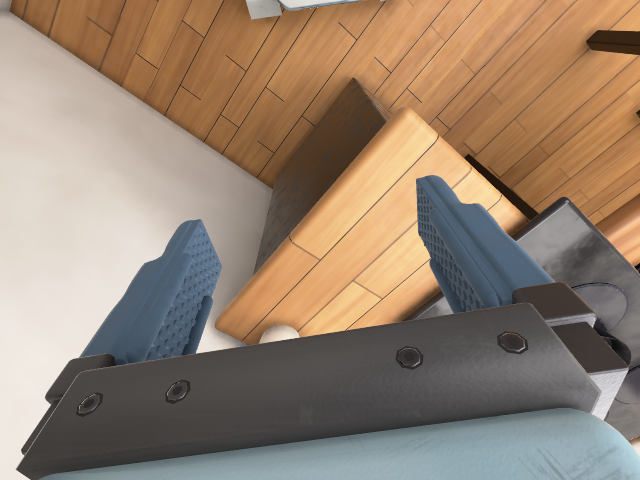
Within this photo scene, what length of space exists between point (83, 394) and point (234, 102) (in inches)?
57.60

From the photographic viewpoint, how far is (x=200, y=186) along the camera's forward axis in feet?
3.954

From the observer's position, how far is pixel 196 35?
1.239 meters

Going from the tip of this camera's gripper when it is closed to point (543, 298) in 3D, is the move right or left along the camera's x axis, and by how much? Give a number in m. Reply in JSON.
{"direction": "right", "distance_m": 0.053}

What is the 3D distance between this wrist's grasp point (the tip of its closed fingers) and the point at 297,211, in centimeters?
78.2

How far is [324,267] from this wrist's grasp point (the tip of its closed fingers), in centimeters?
55.8

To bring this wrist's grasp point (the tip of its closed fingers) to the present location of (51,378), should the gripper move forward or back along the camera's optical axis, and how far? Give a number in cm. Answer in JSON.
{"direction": "forward", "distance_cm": 38.8}

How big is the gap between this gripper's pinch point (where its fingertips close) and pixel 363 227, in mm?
510

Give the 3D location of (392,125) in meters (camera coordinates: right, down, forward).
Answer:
(0.120, -0.189, 0.554)

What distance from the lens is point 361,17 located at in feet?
3.997

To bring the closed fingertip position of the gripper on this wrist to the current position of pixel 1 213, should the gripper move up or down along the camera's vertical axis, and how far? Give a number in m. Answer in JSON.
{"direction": "up", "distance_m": 0.047}

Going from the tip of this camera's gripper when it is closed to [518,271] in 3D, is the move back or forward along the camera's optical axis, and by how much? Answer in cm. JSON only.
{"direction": "back", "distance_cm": 6.9}

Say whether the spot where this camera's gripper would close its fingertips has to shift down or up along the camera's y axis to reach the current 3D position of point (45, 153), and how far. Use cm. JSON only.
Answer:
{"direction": "up", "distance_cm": 21.4}

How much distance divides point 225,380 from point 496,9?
62.21 inches

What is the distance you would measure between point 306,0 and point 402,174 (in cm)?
76.7

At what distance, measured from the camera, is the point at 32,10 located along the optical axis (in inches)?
46.80

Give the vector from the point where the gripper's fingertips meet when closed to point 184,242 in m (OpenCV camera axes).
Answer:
(-0.050, 0.008, -0.020)

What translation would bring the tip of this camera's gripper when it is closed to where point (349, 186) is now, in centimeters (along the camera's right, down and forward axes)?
(5.7, -9.0, 45.4)

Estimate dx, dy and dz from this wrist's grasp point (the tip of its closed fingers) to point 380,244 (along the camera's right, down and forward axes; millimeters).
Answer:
(126, 16, 525)

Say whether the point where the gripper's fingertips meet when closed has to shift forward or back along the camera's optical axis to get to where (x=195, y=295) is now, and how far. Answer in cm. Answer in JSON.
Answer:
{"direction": "back", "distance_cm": 2.3}
